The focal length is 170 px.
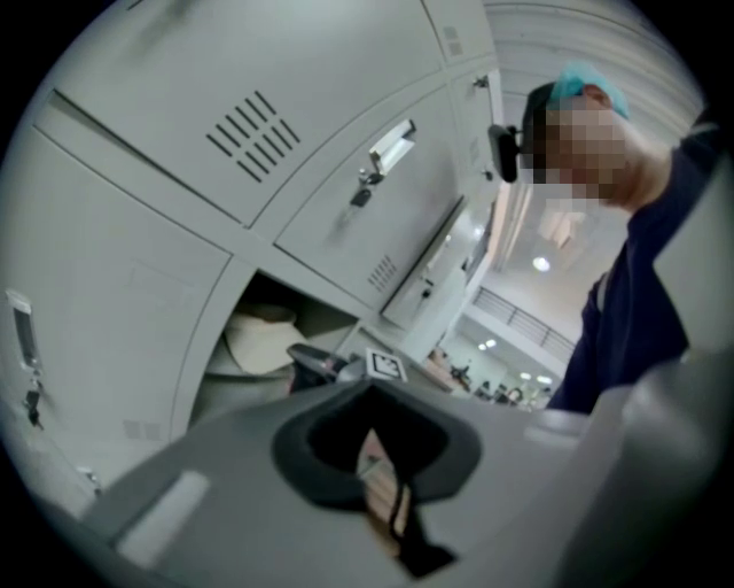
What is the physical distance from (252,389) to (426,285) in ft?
2.06

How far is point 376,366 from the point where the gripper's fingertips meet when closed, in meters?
0.15

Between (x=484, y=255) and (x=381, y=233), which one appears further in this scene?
(x=484, y=255)

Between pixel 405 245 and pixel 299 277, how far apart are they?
224mm

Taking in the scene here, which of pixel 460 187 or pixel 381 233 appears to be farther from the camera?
pixel 460 187

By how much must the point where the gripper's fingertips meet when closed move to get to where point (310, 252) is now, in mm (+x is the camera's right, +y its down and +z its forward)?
(-80, -105, 98)

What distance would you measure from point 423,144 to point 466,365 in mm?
6707

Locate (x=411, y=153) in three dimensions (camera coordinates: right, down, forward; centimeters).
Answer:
(6.9, -22.5, 22.8)

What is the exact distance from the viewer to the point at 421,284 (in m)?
0.45

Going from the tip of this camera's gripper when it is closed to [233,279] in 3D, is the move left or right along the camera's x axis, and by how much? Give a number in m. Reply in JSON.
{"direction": "left", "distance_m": 0.150}

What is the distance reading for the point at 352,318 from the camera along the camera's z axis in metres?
0.39

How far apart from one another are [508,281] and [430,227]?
6.59 meters

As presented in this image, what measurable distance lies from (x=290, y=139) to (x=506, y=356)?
7.12 meters

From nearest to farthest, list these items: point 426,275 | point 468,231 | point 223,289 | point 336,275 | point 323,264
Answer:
point 223,289 → point 323,264 → point 336,275 → point 426,275 → point 468,231

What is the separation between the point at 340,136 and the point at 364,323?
323mm

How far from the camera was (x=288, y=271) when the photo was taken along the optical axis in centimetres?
19.9

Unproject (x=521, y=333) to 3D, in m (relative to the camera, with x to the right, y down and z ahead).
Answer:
(4.887, 1.288, 4.365)

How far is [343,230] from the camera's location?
0.23m

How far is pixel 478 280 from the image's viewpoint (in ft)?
15.89

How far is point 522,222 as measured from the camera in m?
3.44

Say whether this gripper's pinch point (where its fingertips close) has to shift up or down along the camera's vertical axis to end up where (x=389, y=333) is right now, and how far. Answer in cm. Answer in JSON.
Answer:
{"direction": "down", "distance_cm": 7.1}

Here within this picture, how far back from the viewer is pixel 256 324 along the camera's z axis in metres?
0.30

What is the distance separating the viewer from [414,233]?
1.135ft

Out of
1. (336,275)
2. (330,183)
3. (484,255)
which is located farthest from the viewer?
(484,255)

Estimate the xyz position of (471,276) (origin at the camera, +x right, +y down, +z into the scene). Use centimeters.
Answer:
(326.9, -53.8, 493.9)

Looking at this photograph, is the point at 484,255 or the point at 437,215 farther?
the point at 484,255

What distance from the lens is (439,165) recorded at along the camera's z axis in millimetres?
290
